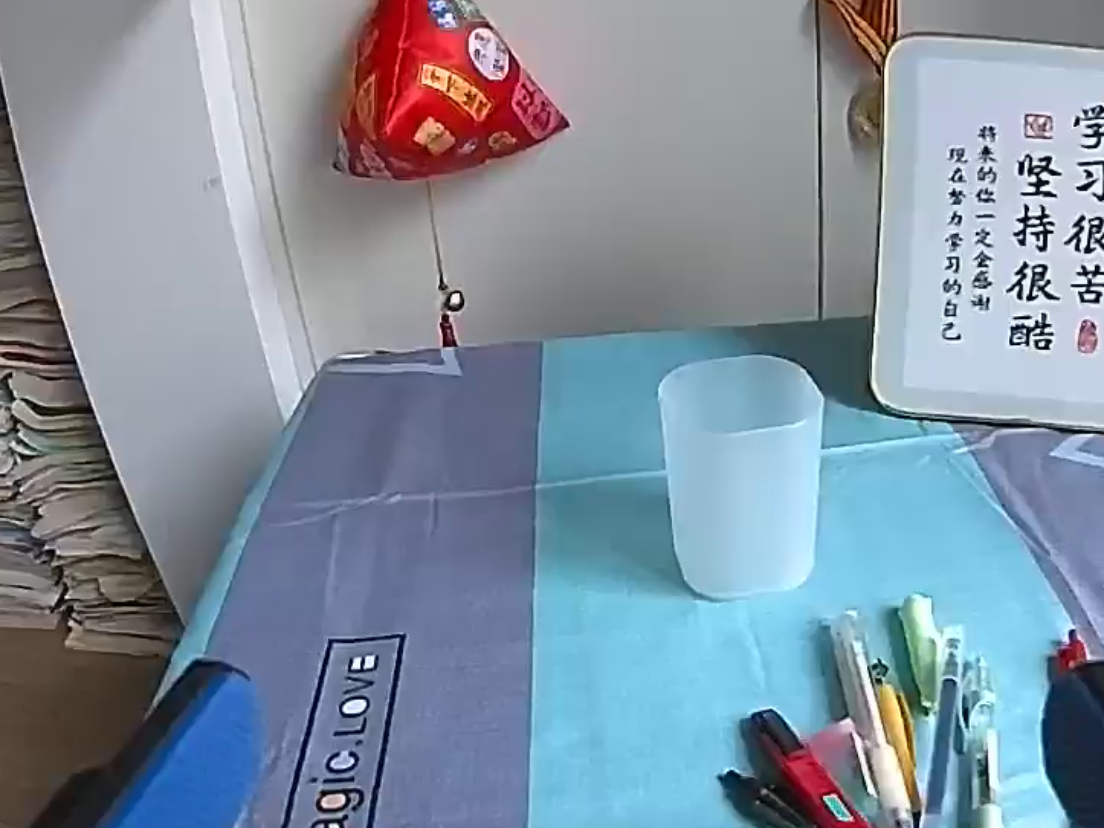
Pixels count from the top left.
the frosted translucent cup @ <739, 524> width estimate - 7 cm
object length the frosted translucent cup @ <739, 524> - 11 cm
farther from viewpoint the frosted translucent cup @ <739, 524> vs the framed sign @ <1028, 165> - the framed sign
camera depth of the red ornament @ <443, 97> - 66 cm
